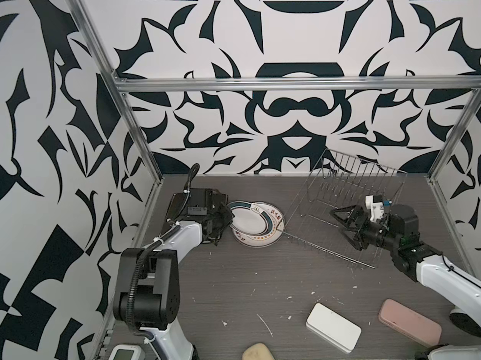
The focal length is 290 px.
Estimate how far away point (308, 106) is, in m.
1.04
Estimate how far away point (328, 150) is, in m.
1.20
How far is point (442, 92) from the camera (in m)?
1.02
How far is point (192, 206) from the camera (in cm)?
76.8
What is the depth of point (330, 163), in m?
1.25
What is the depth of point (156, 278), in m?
0.49
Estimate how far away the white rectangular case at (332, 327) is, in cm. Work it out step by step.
Actual size ≈ 8.0 cm
Opposite edges: (325, 340), (340, 314)
Apparent size = sqrt((340 - 325)^2 + (340 - 314)^2) = 30 px
Distance from the camera = focal length * actual size / apparent size = 290 * 8.0 / 30 = 77.3 cm
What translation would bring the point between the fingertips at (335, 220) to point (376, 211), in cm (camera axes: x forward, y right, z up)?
-4.0, 10.4, 2.6
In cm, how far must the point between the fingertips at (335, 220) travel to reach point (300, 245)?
20.1
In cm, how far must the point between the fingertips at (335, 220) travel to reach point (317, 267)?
21.8
